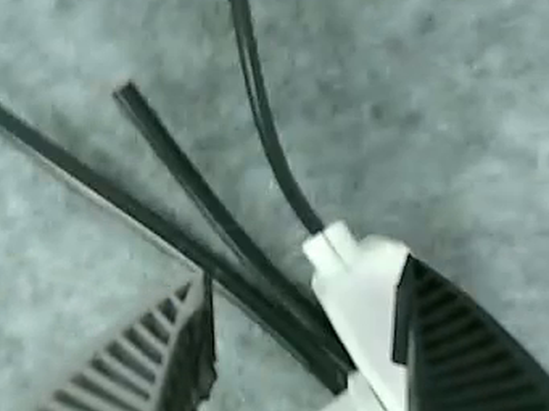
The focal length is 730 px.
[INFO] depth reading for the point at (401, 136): 152 millimetres
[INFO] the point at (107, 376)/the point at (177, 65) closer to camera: the point at (107, 376)
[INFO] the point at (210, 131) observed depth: 153 millimetres
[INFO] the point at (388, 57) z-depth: 149 millimetres
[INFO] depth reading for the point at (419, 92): 151 millimetres
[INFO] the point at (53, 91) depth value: 151 millimetres
